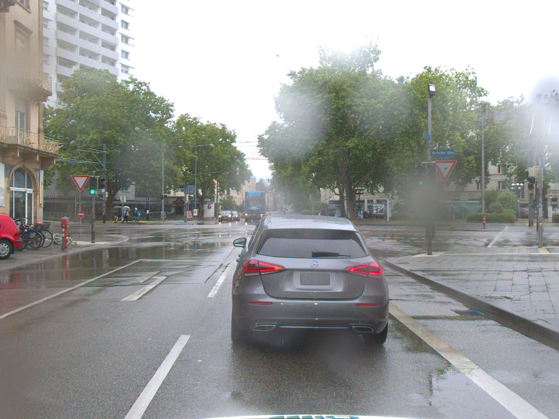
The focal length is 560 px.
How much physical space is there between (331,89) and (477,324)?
55626mm

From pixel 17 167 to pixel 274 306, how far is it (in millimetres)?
30043

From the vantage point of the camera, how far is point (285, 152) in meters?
64.5

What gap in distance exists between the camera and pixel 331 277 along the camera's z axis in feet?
19.1

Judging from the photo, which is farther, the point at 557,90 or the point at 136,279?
the point at 136,279

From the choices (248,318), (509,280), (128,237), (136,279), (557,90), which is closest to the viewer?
(248,318)

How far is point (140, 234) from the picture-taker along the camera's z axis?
56273mm

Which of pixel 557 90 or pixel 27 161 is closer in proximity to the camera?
pixel 557 90

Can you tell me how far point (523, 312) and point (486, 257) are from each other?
860 cm

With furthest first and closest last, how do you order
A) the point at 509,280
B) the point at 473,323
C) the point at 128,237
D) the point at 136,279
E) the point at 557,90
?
the point at 128,237 > the point at 136,279 > the point at 509,280 > the point at 473,323 > the point at 557,90

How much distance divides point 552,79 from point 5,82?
3036 cm

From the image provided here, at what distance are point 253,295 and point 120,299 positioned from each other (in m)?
4.77

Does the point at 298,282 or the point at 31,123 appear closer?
the point at 298,282

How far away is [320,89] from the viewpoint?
61.4m

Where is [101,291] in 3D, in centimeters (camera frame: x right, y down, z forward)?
(-346, 153, 1102)

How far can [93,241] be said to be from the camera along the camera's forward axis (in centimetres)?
2673

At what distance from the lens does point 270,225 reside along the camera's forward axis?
5.94 meters

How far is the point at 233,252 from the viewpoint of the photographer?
5.86 metres

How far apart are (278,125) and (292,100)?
6.19 metres

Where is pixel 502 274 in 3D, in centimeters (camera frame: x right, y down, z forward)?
(480, 133, 1212)

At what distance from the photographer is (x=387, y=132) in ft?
206

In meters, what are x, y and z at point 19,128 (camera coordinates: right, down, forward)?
(-15.07, -4.46, 32.75)

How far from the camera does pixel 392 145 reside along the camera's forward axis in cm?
5991
